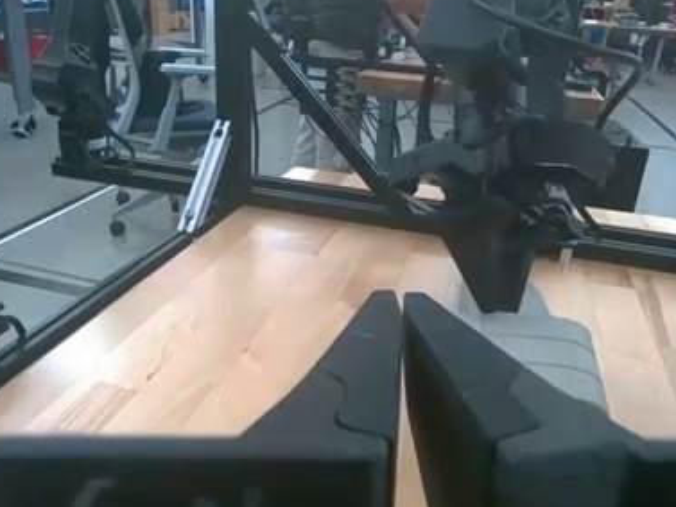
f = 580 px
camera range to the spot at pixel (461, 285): 52.6 cm.
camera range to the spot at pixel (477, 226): 40.3 cm.
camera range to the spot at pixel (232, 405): 40.8 cm.
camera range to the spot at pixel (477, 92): 40.2 cm.
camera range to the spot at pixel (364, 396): 6.8 cm.
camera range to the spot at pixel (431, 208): 70.5 cm.
